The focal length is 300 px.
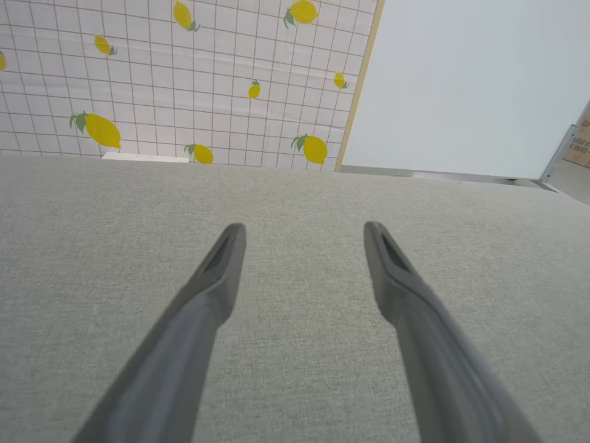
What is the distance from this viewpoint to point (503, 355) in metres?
0.22

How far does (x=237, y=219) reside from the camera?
293 mm

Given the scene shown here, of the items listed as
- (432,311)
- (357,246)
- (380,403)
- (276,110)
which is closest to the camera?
(432,311)

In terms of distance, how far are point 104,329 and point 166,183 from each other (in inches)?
7.42

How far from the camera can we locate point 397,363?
196 mm

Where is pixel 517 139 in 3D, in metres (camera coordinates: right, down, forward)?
(0.992, -0.363, 1.312)

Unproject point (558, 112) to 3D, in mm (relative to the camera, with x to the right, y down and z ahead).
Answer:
(1156, -475, 1270)

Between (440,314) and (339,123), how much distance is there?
0.90 metres

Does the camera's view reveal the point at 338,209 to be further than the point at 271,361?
Yes

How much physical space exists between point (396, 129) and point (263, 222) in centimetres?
101.7

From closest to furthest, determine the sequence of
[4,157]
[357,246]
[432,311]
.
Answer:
[432,311]
[357,246]
[4,157]

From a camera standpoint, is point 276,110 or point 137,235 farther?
point 276,110

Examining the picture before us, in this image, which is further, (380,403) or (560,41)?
(560,41)

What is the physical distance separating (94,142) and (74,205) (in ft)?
2.17

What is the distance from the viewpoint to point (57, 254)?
22.4 centimetres

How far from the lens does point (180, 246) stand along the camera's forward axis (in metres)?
0.25

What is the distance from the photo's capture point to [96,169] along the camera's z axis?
338 millimetres

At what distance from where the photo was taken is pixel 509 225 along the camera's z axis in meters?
0.38

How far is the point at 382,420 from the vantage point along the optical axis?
16.9 cm

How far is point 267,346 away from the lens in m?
0.19

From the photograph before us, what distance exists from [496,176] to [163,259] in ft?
5.26

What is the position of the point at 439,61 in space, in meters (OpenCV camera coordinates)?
(0.504, -0.560, 1.025)

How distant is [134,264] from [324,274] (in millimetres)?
148
